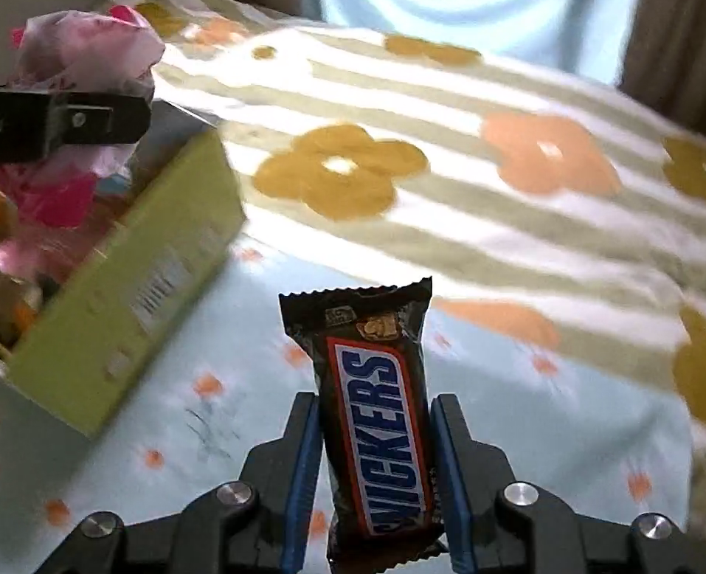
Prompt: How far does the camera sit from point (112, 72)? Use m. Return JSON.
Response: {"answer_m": 0.132}

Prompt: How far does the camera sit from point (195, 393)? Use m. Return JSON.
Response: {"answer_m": 0.337}

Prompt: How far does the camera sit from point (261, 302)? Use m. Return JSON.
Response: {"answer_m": 0.390}

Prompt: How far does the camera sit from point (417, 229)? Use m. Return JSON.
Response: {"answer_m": 0.698}

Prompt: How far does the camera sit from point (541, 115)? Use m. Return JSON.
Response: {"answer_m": 0.874}

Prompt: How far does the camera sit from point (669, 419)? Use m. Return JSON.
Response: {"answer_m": 0.299}

